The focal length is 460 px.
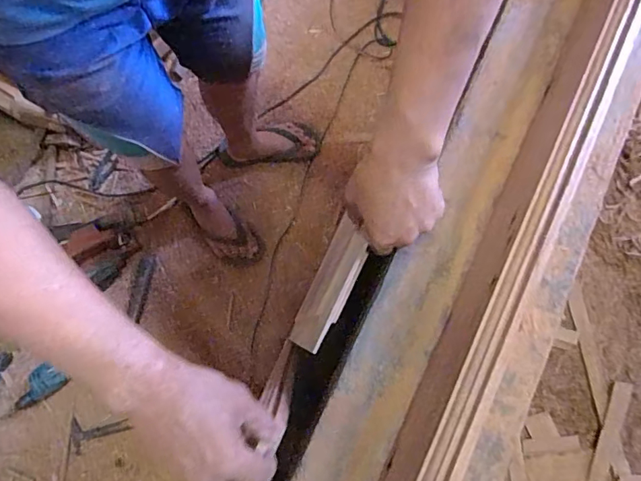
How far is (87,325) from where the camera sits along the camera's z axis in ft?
1.098

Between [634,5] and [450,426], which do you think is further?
[634,5]

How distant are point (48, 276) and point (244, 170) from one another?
988 mm

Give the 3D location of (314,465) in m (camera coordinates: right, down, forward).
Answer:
(-0.008, 0.233, 0.473)

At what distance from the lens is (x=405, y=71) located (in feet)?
1.269

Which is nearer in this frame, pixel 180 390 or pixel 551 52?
pixel 180 390

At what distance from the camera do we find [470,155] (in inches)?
22.44

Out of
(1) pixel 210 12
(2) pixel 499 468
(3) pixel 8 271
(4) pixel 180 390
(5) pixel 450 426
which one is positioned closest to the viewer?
(3) pixel 8 271

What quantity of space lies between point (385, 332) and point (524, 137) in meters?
0.284

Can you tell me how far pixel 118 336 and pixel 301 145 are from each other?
981 mm

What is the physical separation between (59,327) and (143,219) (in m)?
0.987

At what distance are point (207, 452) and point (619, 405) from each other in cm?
64.4

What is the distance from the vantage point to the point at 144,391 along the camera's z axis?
352 millimetres

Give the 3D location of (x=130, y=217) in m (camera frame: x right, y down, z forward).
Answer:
(-0.530, -0.063, 1.267)

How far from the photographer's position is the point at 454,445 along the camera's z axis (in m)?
0.393

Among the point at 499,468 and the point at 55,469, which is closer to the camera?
the point at 499,468

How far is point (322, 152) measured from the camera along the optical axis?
1.284 meters

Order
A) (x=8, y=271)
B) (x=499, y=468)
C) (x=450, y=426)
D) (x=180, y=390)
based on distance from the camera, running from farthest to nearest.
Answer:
1. (x=499, y=468)
2. (x=450, y=426)
3. (x=180, y=390)
4. (x=8, y=271)

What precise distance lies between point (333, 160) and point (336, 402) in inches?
34.53

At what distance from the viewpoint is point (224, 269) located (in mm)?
1240

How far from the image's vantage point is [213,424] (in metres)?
0.364

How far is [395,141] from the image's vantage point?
0.414 meters

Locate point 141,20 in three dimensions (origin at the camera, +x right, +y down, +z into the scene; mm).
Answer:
(-232, -282, 595)
